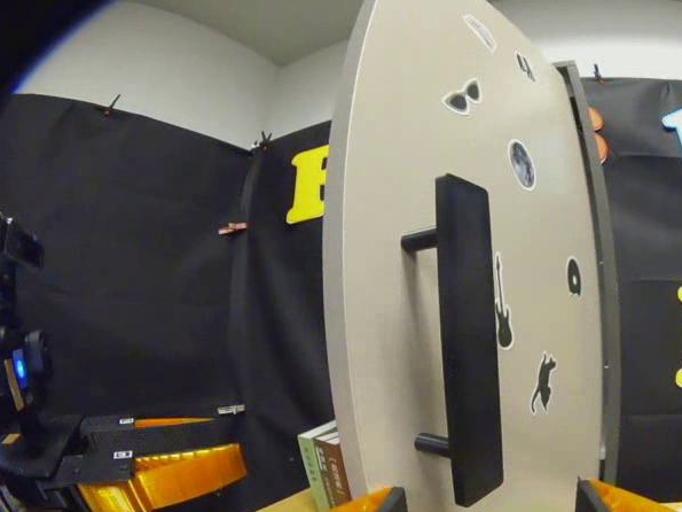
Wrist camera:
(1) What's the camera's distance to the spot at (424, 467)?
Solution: Maybe 14.6 centimeters.
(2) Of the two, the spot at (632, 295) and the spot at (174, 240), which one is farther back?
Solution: The spot at (174, 240) lies farther out.
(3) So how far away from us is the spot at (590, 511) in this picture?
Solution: The spot at (590, 511) sits about 7.9 centimeters away.
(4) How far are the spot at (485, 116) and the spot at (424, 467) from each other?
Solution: Best guess: 25.8 centimeters.
